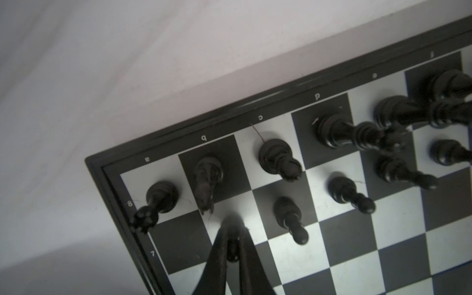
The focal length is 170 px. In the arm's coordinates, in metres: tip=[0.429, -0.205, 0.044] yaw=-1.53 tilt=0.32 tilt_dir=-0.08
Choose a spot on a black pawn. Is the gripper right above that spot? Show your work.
Black pawn: at (233, 249)
Spot straight below the gripper: (231, 224)
Offset right in the image ≈ 0.000 m
Offset up in the image ≈ 0.002 m
Image right, in the arm's axes = (cos(yaw), sin(yaw)) = (cos(-1.53), sin(-1.53)) = (0.041, -0.999)
Image up, in the arm's axes = (-sin(yaw), cos(yaw)) = (0.999, 0.041)
Move = offset right × image right + offset up × image up = 0.000 × (0.041, -0.999) + 0.002 × (0.999, 0.041) = (0.002, 0.000) m
New position = tip + move = (0.429, -0.205) + (0.002, 0.000) = (0.431, -0.205) m
Distance to move = √(0.002² + 0.000²) = 0.002 m
Lined up (within 0.02 m)? 0.002 < 0.02, so yes
